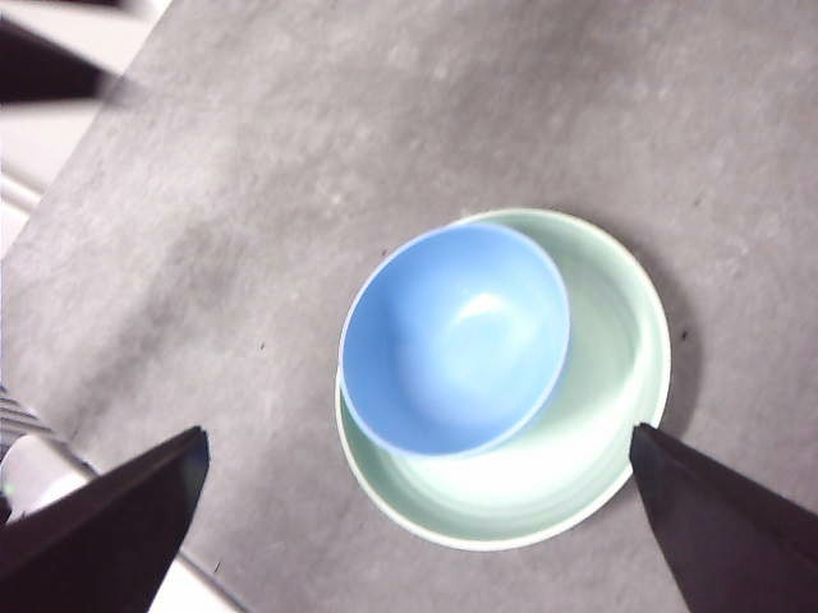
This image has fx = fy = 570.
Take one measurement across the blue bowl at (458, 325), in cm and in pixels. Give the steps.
Real size ≈ 12.8 cm
Edges: (454, 226), (454, 454)
Size in pixels = 454 − 226 = 228 px
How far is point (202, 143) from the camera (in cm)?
61.1
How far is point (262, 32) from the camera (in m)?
0.644
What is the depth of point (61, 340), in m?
0.588
